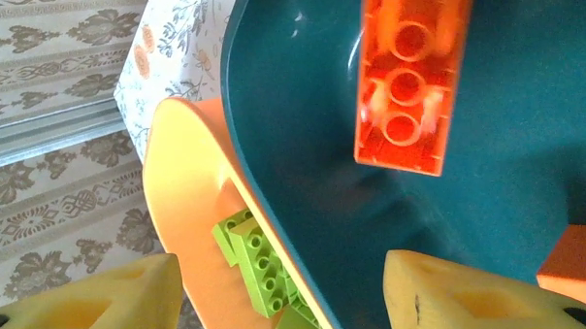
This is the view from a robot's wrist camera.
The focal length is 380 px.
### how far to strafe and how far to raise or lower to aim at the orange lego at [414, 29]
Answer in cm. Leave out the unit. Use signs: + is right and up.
[+4.4, +4.7]

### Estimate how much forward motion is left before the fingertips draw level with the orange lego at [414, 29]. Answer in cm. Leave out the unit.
5.4

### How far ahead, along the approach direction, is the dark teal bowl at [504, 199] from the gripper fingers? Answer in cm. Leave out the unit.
4.5

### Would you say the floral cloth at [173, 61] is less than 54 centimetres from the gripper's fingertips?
yes

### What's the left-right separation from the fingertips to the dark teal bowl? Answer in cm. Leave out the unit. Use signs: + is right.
+8.4

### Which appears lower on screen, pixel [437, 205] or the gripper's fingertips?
the gripper's fingertips

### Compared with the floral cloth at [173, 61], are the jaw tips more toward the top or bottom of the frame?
bottom

